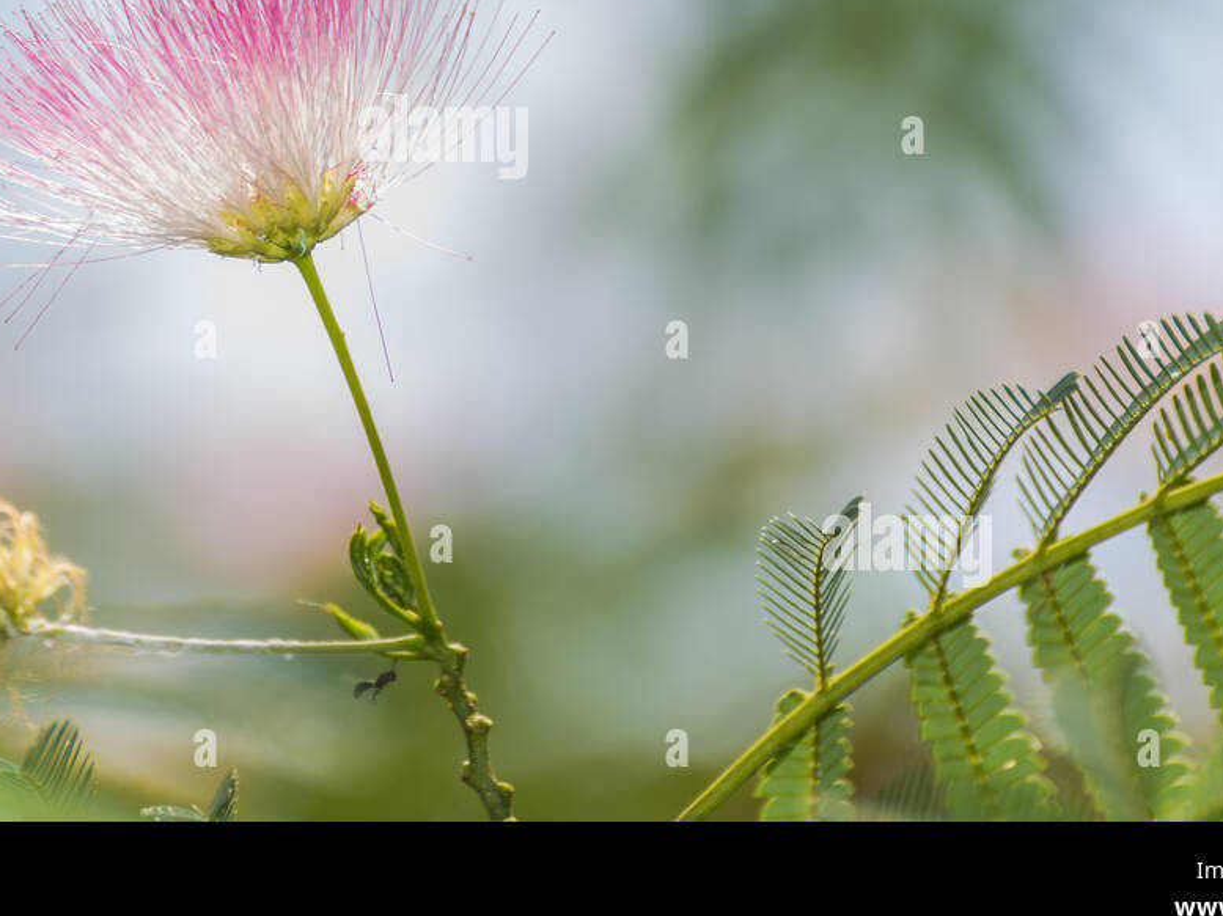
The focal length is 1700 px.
> Of the green leaflet @ (1104,695) and pixel (145,671), which is a longer way from the camera?
pixel (145,671)
> Any idea how far the green stem @ (425,602) is from the green leaflet @ (1104,695)?
55 millimeters
> I'd like the distance from the camera to pixel (978,685).
139 millimeters
> Looking at this photo, what's the depth of pixel (956,732)?
138 millimeters
> I'm wondering how far pixel (978,685) is from pixel (1002,710).
3 millimeters
> Find the depth of the green stem @ (425,602).
138 millimeters
> How far do you reckon pixel (956,732) is from pixel (145,671)?
74 millimeters
